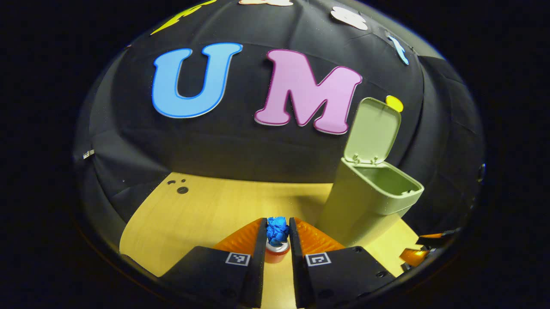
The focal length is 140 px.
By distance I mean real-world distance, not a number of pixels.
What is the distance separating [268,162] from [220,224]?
32.0 cm

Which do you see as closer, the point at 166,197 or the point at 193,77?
the point at 193,77

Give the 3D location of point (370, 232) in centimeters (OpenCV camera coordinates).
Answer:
(18.2, 16.3, 17.7)

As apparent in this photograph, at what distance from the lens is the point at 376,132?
1.020 ft

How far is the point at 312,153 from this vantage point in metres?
0.528

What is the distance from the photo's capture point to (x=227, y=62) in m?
0.318

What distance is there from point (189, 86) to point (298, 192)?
65.1 centimetres

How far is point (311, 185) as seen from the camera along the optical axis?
66.5 cm

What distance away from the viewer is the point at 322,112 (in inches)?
17.07

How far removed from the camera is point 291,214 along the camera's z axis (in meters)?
0.462

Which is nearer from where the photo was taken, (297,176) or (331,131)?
(331,131)

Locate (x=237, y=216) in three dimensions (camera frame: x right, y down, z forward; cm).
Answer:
(-12.8, 22.8, 42.2)

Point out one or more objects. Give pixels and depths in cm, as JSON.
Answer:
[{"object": "wooden desktop", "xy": [206, 210], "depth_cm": 41.4}, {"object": "blue crumpled paper", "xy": [277, 229], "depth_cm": 11.6}, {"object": "green desktop bin", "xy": [365, 201], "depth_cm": 19.1}, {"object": "orange pop can", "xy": [276, 253], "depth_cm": 21.6}]

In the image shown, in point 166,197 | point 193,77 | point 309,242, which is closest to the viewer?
point 309,242

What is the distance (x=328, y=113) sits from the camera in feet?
1.422

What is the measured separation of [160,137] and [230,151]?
1.060 feet

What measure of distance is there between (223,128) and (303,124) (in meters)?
0.277

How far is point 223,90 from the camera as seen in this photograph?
369 mm
